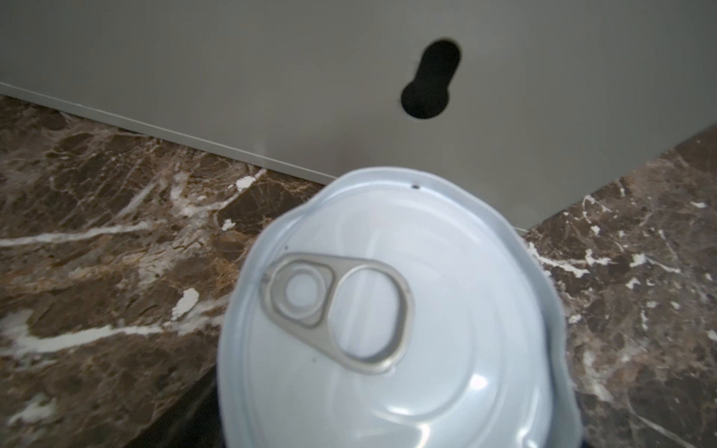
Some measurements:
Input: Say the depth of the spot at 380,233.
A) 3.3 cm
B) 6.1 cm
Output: B) 6.1 cm
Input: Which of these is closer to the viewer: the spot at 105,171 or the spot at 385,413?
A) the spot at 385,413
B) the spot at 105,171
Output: A) the spot at 385,413
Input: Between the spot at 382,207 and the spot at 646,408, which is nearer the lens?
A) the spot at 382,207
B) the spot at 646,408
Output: A) the spot at 382,207
